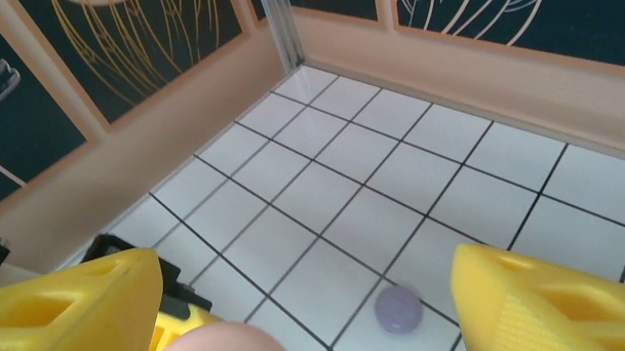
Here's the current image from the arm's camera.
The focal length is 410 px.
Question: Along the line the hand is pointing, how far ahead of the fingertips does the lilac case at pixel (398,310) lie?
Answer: 223 mm

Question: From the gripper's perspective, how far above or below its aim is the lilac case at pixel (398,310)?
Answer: down: 299 mm

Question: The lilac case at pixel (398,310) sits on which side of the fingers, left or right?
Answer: right

